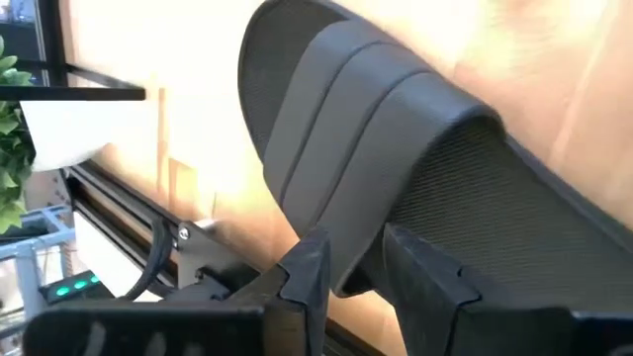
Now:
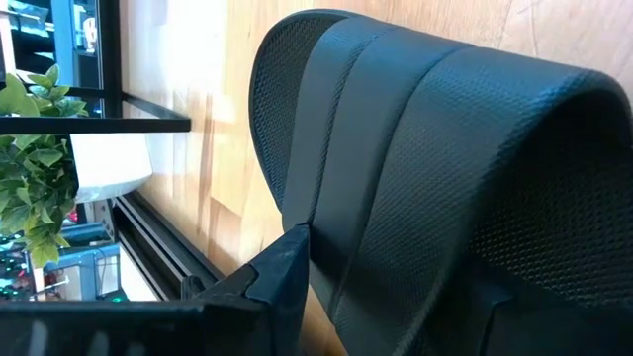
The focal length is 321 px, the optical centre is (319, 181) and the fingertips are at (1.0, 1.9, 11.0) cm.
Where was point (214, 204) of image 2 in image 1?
[172, 163]
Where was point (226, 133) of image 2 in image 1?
[181, 101]
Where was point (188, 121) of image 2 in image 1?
[143, 90]
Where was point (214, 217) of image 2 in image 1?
[172, 175]
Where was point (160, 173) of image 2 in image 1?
[115, 141]
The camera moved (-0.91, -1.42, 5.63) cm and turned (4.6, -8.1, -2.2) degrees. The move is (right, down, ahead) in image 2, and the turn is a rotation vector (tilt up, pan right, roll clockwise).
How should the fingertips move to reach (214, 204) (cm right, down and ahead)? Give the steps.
Same point in image 1: (172, 163)
Lens distortion: small
With the camera's turn undone = (172, 163) rotated by (-4.6, 8.1, 2.2) degrees = (224, 185)
Disparity in y = 185 - 204 = -19 px
Pixels from centre = 185 - 181 = 4 px
Depth = (focal length · move down - pixels from centre · move ahead) / disparity = (321 · (-1.42) - 4 · 5.63) / (-19) = (-455.82 - 22.52) / (-19) = -478.34 / (-19) = 25.2 cm
Right of the camera = (x - centre x) · depth / focal length = (214 - 319) · 25.2 / 321 = -8.2 cm
Down from the camera = (y - centre y) · depth / focal length = (204 - 181) · 25.2 / 321 = 1.8 cm
Offset = (right, down, depth) - fingertips = (-8.2, 1.8, 25.2) - (1.0, 1.9, 11.0) = (-9.2, -0.1, 14.2) cm
Would closing now pinch that exact spot? no
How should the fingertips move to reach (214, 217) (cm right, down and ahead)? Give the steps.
Same point in image 1: (172, 175)
Lens distortion: small
With the camera's turn undone = (172, 175) rotated by (-4.6, 8.1, 2.2) degrees = (224, 196)
Disparity in y = 196 - 217 = -21 px
Pixels from centre = 196 - 181 = 15 px
Depth = (focal length · move down - pixels from centre · move ahead) / disparity = (321 · (-1.42) - 15 · 5.63) / (-21) = (-455.82 - 84.45) / (-21) = -540.27 / (-21) = 25.7 cm
Right of the camera = (x - centre x) · depth / focal length = (214 - 319) · 25.7 / 321 = -8.4 cm
Down from the camera = (y - centre y) · depth / focal length = (217 - 181) · 25.7 / 321 = 2.9 cm
Offset = (right, down, depth) - fingertips = (-8.4, 2.9, 25.7) - (1.0, 1.9, 11.0) = (-9.4, 1.0, 14.7) cm
Would closing now pinch that exact spot? no
